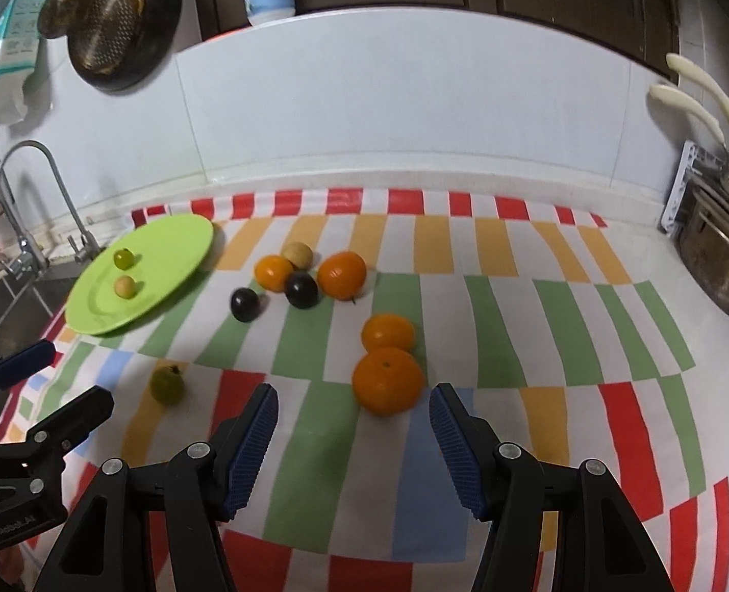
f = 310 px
How far is the cloth at pixel (502, 320) from where the picture was taken, in centimetres? Answer in a sentence. The camera's distance to the cloth at pixel (502, 320) comes out to 22.9 cm.
I'd like the distance from the camera to the point at (269, 319). I need it in centimetres. Answer in a sentence. The camera sees the point at (269, 319) at a depth of 24.5 cm.
how far is the point at (269, 319) from the cloth at pixel (502, 320) in real life
I need it in centimetres. Answer in a sentence. The point at (269, 319) lies at a distance from the cloth at pixel (502, 320) of about 18.5 cm.
Please determine whether the point at (262, 340) is closer to the camera than the white tiled wall at pixel (375, 105). yes
Is the point at (460, 397) more distant from the camera than 40 cm? no
